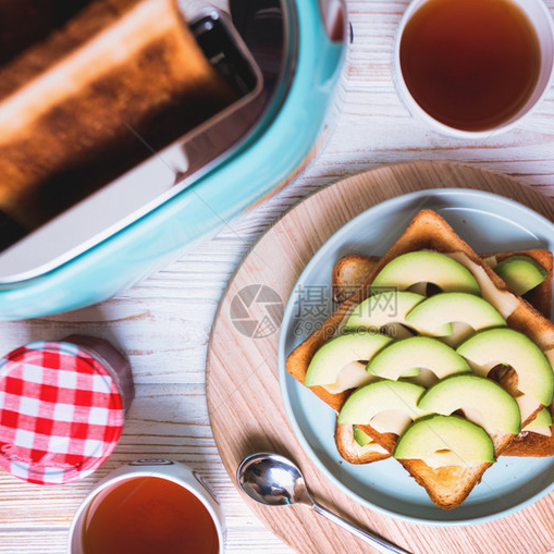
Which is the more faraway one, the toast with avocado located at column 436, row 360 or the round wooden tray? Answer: Of the toast with avocado located at column 436, row 360 and the round wooden tray, the more remote from the camera is the round wooden tray.
